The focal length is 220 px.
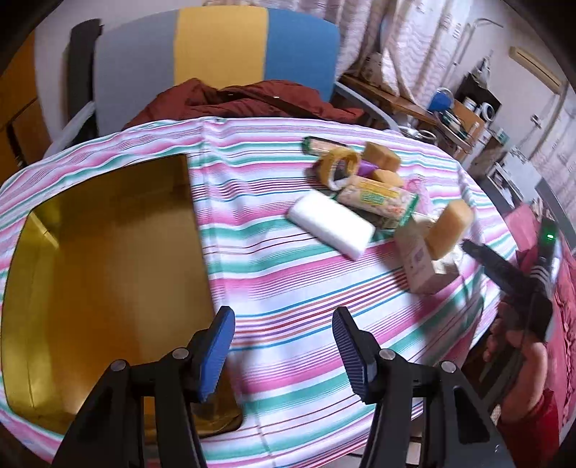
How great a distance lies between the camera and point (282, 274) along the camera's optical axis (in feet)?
0.71

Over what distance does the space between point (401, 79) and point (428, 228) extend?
1.31 meters

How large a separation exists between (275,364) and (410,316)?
0.16m

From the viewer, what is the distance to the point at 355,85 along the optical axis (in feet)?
3.03

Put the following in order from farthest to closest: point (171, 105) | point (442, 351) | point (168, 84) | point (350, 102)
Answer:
point (350, 102), point (168, 84), point (171, 105), point (442, 351)

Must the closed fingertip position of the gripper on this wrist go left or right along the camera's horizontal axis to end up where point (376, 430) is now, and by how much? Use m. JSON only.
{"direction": "right", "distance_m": 0.026}

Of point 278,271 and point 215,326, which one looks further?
point 278,271

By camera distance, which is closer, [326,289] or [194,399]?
[194,399]

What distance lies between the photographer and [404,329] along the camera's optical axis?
0.20 m

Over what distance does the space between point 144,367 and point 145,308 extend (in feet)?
0.43

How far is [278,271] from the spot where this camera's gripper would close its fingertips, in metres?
0.09

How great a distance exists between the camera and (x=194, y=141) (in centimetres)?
31.5

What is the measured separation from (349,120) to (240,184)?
51.4 cm

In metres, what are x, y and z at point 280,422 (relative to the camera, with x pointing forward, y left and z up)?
(0.141, 0.003, -0.139)

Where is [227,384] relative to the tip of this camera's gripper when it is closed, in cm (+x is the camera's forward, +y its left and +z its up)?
(2.3, 4.5, -7.4)

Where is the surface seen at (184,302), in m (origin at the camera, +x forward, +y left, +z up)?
(0.185, 0.091, -0.047)

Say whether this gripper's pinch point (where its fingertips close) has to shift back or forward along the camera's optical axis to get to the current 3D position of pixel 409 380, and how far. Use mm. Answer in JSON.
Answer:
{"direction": "back", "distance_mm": 73}

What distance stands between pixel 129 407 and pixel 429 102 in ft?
6.94

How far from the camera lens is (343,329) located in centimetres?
9.6

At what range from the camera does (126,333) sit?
155mm

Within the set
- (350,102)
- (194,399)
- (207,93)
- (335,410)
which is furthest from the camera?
(350,102)

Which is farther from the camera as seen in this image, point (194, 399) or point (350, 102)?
point (350, 102)

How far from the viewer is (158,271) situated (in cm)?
19.5

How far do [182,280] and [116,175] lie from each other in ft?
0.52

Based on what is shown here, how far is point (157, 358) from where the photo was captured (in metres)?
0.15

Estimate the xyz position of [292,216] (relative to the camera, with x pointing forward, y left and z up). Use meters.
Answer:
(0.252, -0.010, 0.040)

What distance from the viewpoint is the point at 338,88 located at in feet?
2.73
